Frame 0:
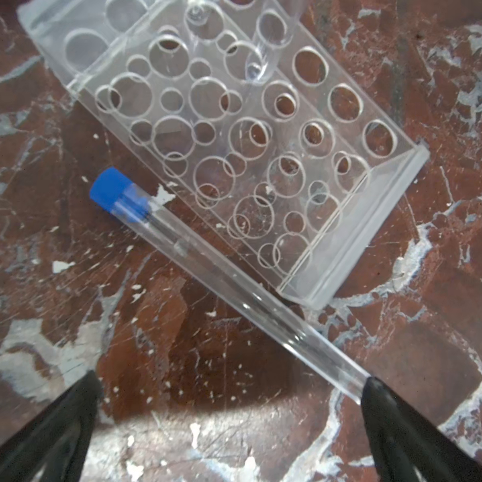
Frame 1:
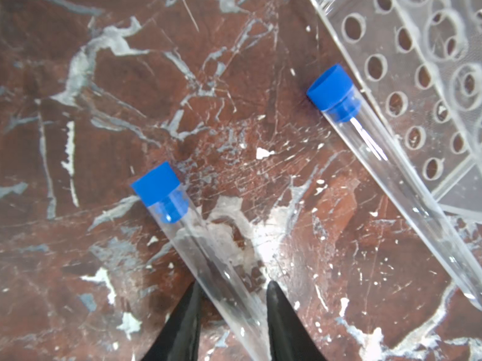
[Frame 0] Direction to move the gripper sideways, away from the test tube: right.
